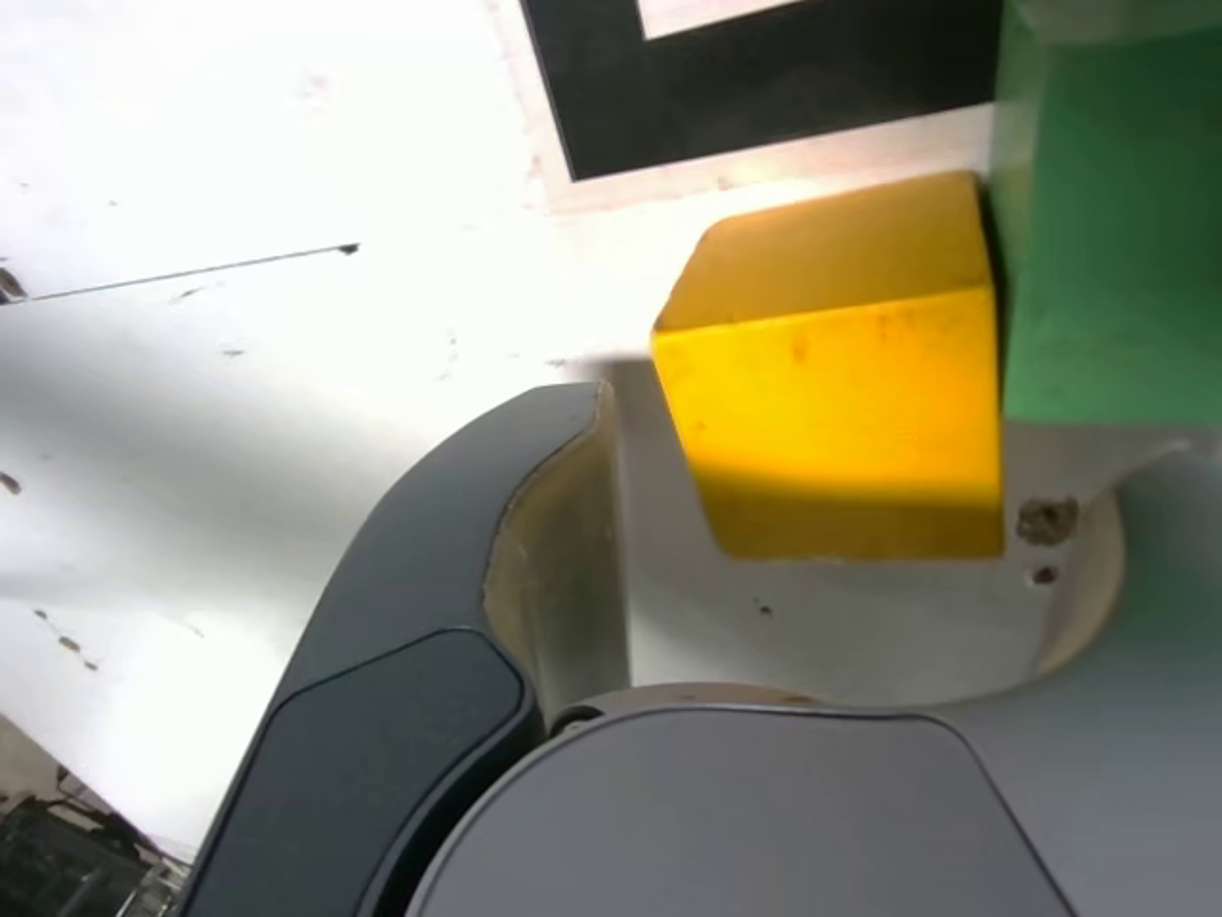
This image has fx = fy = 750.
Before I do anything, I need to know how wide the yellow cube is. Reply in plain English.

Approximately 3.9 cm.

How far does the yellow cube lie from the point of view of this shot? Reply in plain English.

I'd estimate 8.8 cm.

